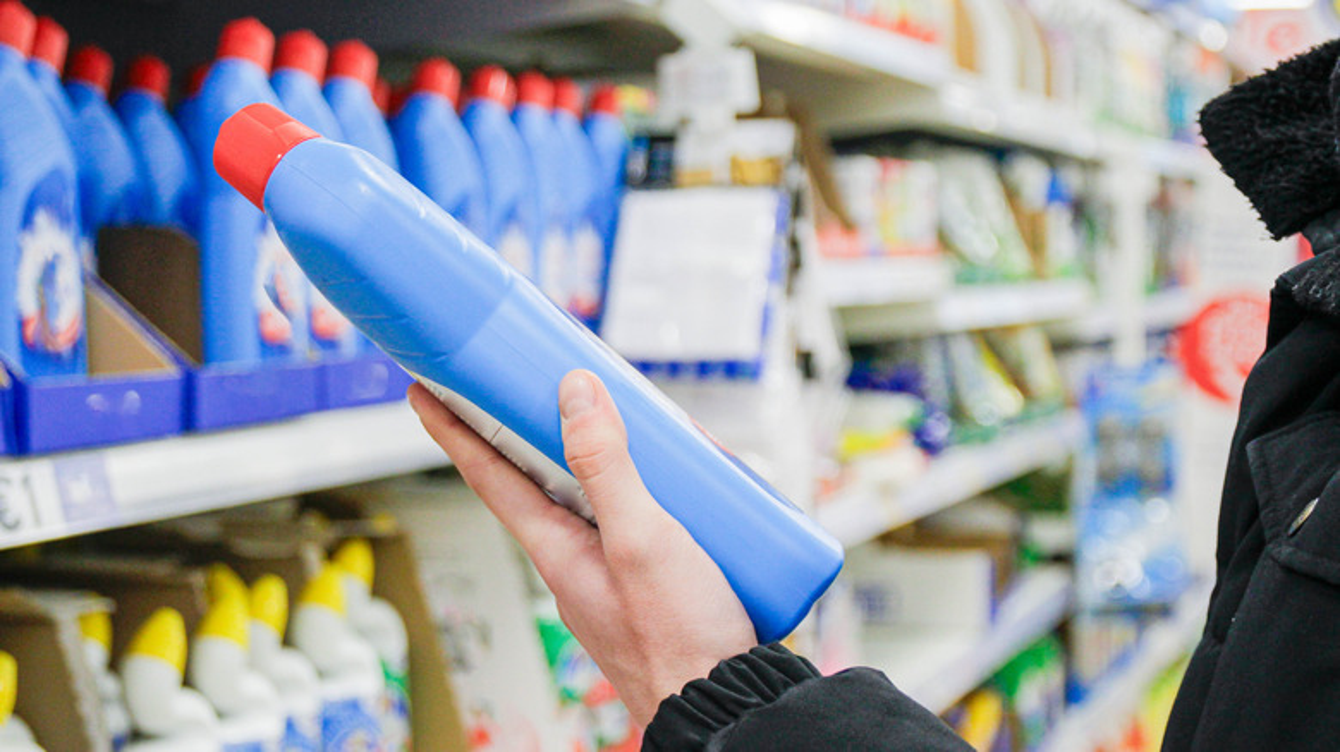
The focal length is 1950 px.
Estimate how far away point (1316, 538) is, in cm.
133.1
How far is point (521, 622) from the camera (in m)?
2.273
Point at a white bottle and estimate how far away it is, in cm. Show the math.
Position in the image: (234, 679)
Edge pixels: (217, 593), (256, 749)
Span in pixels = √((256 − 217)² + (749 − 593)²) = 161 px
Actual span ≈ 15.0 cm
Distance = focal length × actual span / span in pixels = 1950 × 15.0 / 161 = 181.7 cm
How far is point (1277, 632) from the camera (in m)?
1.351
